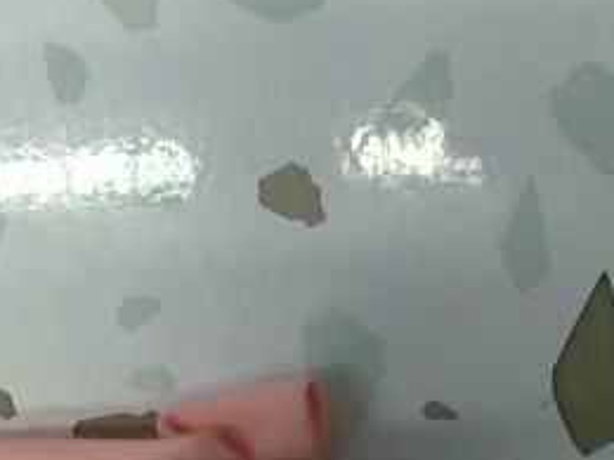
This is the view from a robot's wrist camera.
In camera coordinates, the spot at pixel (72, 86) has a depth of 6.0 inches.
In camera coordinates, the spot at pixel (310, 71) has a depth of 5.6 inches.
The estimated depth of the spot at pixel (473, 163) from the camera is 5.5 inches.
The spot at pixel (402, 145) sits 5.6 inches from the camera.
